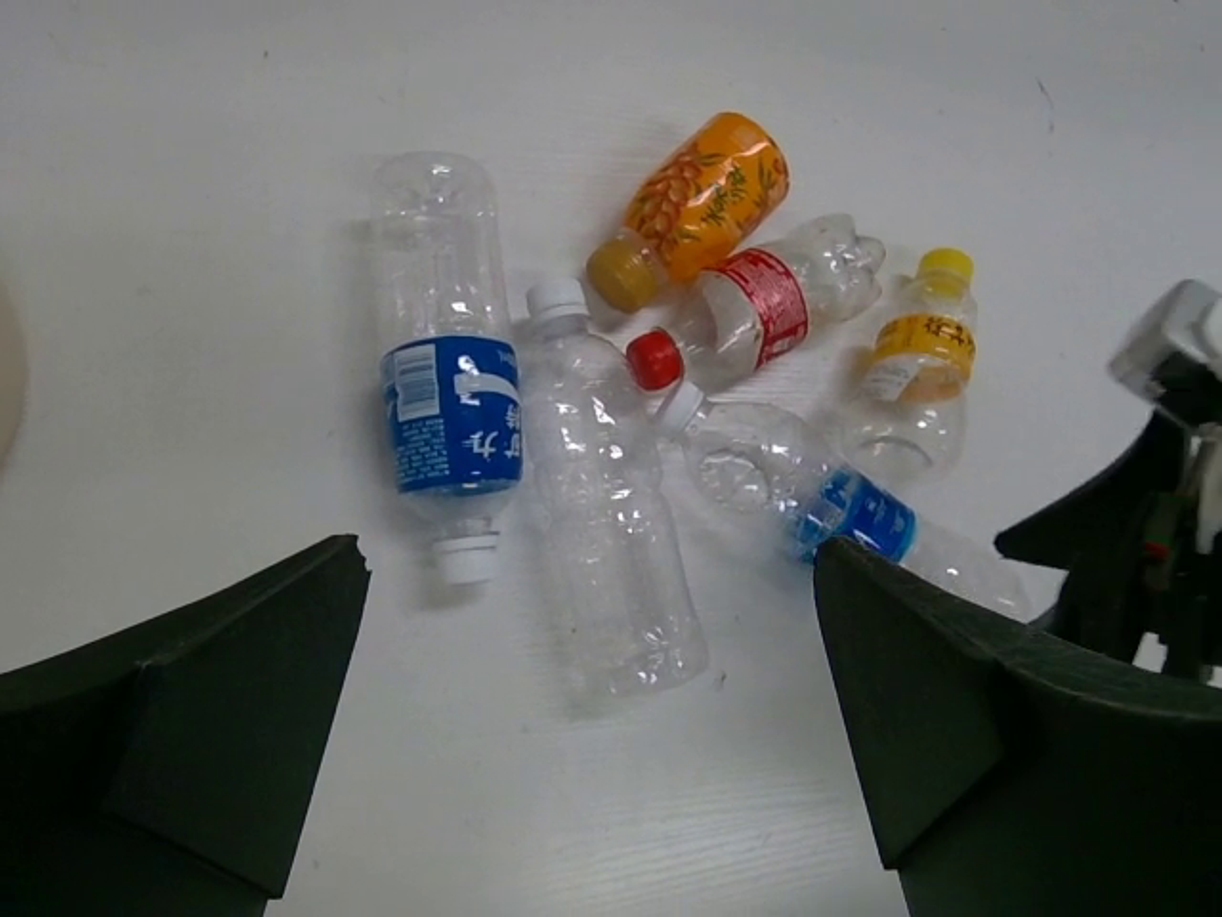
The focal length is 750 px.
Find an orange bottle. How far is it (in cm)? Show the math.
Position in the image: (722, 180)
Edge pixels: (605, 299), (768, 136)
Size in the image = √((768 − 605)² + (299 − 136)²) = 231 px
Real size ≈ 12.3 cm
Distance = focal length × real size ÷ size in the image = 750 × 12.3 ÷ 231 = 39.9 cm
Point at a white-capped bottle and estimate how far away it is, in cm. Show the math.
Position in the image: (443, 314)
Edge pixels: (434, 154), (463, 582)
Size in the image = √((463 − 434)² + (582 − 154)²) = 429 px
Real size ≈ 21.6 cm
Distance = focal length × real size ÷ size in the image = 750 × 21.6 ÷ 429 = 37.8 cm
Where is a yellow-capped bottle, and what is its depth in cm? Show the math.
Position in the image: (905, 411)
Edge pixels: (873, 346), (965, 387)
Size in the image = √((965 − 873)² + (387 − 346)²) = 101 px
Real size ≈ 5.7 cm
Distance = focal length × real size ÷ size in the image = 750 × 5.7 ÷ 101 = 42.3 cm
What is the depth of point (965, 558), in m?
0.464
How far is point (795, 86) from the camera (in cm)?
48.9
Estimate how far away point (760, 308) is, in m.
0.393
